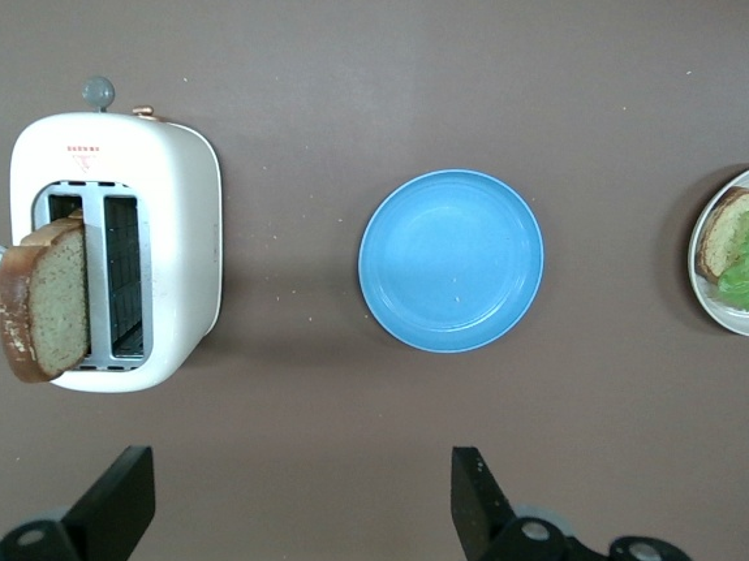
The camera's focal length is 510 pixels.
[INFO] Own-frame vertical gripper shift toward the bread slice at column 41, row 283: up
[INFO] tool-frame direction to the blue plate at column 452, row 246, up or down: up
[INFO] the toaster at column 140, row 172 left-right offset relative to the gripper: left 137 mm
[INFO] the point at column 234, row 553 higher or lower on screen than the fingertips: lower
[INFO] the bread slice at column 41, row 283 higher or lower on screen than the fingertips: higher
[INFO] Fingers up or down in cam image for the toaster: up
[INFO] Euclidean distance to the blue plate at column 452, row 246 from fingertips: 418 mm
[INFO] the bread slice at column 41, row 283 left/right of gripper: left
